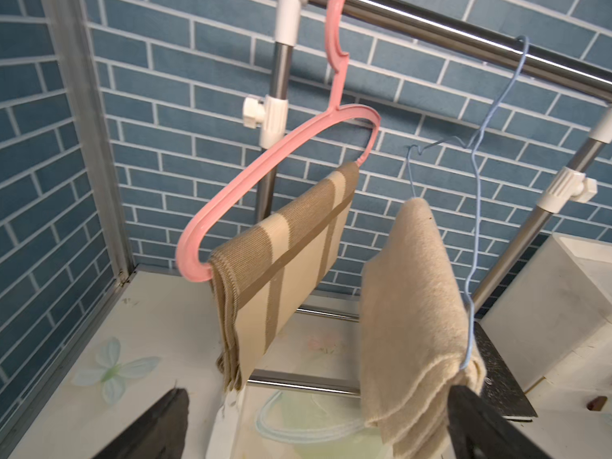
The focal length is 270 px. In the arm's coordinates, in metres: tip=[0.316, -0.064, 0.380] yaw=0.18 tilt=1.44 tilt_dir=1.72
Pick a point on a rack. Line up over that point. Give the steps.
Rack: at (464, 41)
Going straight down, the gripper lands: below the picture
Gap right in the picture ≈ 0.117 m
Gap up in the picture ≈ 0.268 m
Picture right, in the arm's axes = (cos(yaw), sin(yaw)) = (cos(0.18), sin(0.18)) = (0.984, 0.179)
Picture up, in the arm's axes = (-sin(yaw), cos(yaw)) = (-0.179, 0.984)
Move = gap right · picture right + gap up · picture up = 0.117 · (0.984, 0.179) + 0.268 · (-0.179, 0.984) = (0.067, 0.285) m
Goal = tip + move = (0.316, -0.064) + (0.067, 0.285) = (0.383, 0.221) m
Length of the move = √(0.067² + 0.285²) = 0.293 m
Already lined up (within 0.02 m)? 0.293 ≥ 0.02, so no
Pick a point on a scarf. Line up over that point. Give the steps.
Scarf: at (288, 268)
Going straight down, the gripper lands: below the picture
Gap right in the picture ≈ -0.006 m
Gap up in the picture ≈ 0.214 m
Picture right, in the arm's axes = (cos(yaw), sin(yaw)) = (cos(0.18), sin(0.18)) = (0.984, 0.179)
Picture up, in the arm's axes = (-sin(yaw), cos(yaw)) = (-0.179, 0.984)
Move = gap right · picture right + gap up · picture up = -0.006 · (0.984, 0.179) + 0.214 · (-0.179, 0.984) = (-0.044, 0.210) m
Goal = tip + move = (0.316, -0.064) + (-0.044, 0.210) = (0.272, 0.146) m
Length of the move = √((-0.044)² + 0.210²) = 0.215 m
Already lined up (within 0.02 m)? 0.215 ≥ 0.02, so no
